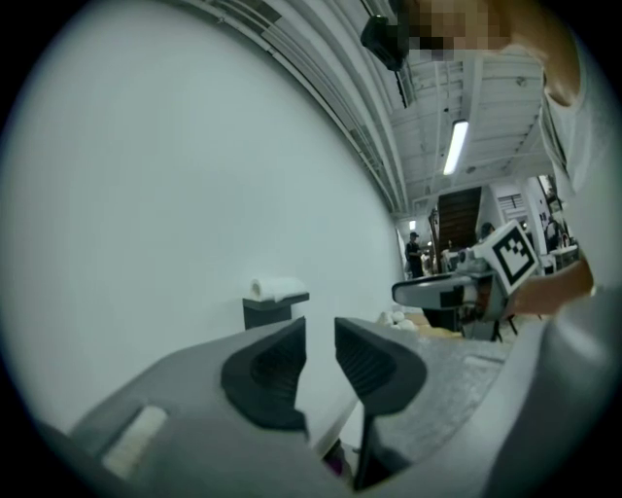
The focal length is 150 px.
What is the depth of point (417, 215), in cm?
360.0
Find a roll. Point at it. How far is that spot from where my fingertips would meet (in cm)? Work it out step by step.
Where the fingertips would meet: at (323, 314), depth ≈ 11.0 cm
Roll: at (264, 289), depth ≈ 31.7 cm
Ahead = object depth − fingertip depth = 31.7 − 11.0 = 20.7 cm
Right of the fingertips ≈ -11.7 cm
Down from the fingertips ≈ 4.2 cm
Distance = √(ahead² + right² + down²) = √(20.7² + (-11.7)² + 4.2²) = 24.1 cm
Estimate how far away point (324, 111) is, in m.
1.123
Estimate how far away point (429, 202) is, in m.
3.022
